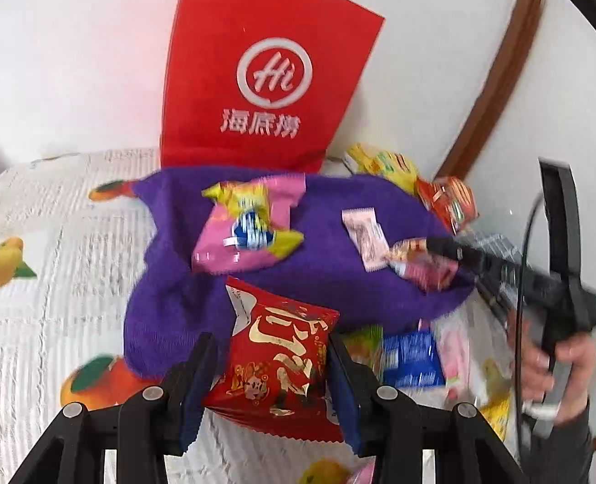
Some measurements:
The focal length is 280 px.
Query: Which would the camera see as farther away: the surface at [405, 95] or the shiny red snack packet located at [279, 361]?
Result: surface at [405, 95]
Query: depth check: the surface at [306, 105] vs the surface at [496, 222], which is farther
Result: surface at [496, 222]
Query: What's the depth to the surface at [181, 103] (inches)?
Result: 10.0
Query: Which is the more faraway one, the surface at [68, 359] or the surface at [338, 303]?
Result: surface at [338, 303]
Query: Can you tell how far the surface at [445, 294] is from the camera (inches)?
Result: 10.4
